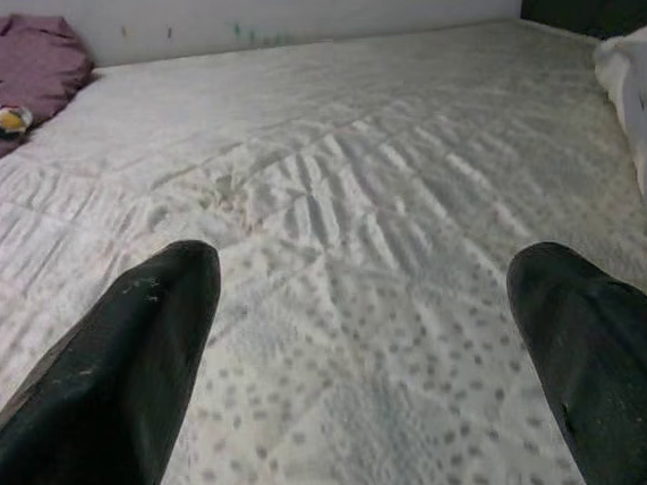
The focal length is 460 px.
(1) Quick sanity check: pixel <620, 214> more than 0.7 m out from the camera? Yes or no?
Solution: no
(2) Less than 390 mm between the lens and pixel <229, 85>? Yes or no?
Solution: no
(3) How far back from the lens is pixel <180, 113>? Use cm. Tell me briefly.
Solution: In this image, the depth of pixel <180, 113> is roughly 83 cm.
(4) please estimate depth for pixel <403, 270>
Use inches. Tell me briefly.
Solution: The z-distance from the camera to pixel <403, 270> is 16 in.
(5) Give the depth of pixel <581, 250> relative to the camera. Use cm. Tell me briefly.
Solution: Pixel <581, 250> appears at a camera distance of 40 cm.
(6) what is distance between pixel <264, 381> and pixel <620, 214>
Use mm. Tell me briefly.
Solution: The real-world distance between pixel <264, 381> and pixel <620, 214> is approximately 379 mm.
